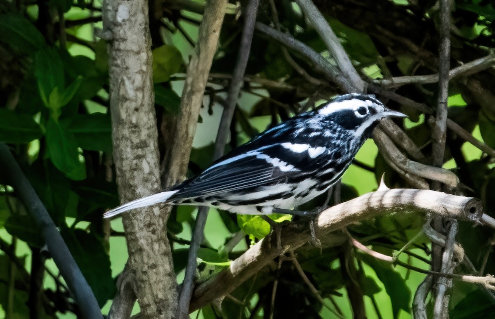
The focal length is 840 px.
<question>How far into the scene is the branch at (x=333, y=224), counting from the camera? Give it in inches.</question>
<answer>Approximately 13.3 inches.</answer>
